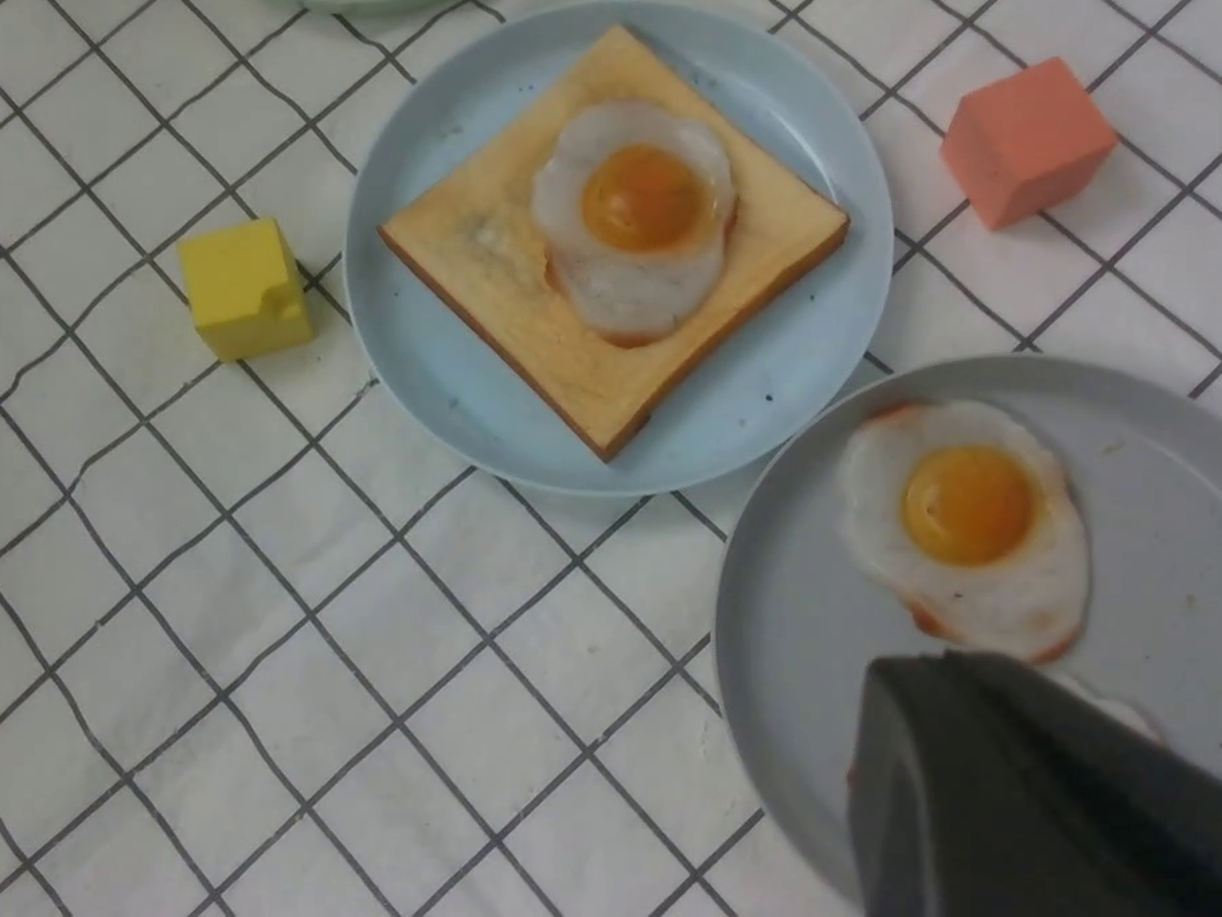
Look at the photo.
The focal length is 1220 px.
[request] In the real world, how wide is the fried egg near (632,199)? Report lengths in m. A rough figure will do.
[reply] 0.07 m
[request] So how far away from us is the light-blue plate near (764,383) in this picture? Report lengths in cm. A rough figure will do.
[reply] 42 cm
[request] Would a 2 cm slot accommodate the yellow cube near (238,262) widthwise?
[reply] no
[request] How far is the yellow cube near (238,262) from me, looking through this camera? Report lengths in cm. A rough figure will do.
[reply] 42 cm
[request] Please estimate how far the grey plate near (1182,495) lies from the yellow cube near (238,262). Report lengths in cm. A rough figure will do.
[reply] 31 cm
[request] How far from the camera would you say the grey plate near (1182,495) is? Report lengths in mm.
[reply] 385 mm
